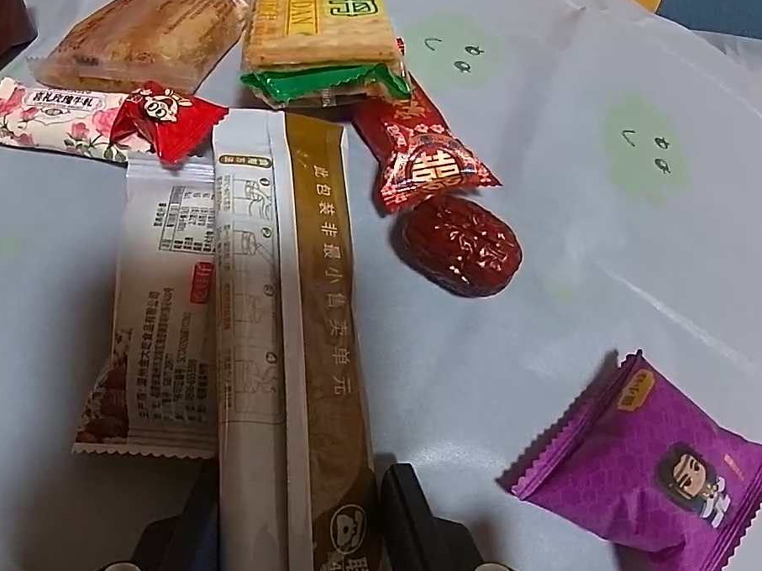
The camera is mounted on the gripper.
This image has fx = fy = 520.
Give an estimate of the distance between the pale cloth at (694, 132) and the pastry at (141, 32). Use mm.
242 millimetres
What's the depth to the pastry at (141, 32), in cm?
16.2 centimetres
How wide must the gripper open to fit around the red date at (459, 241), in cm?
3.5 centimetres
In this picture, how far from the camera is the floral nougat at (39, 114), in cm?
15.7 centimetres
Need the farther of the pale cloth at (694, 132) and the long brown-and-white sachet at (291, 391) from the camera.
the pale cloth
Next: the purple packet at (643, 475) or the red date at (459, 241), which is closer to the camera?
the purple packet
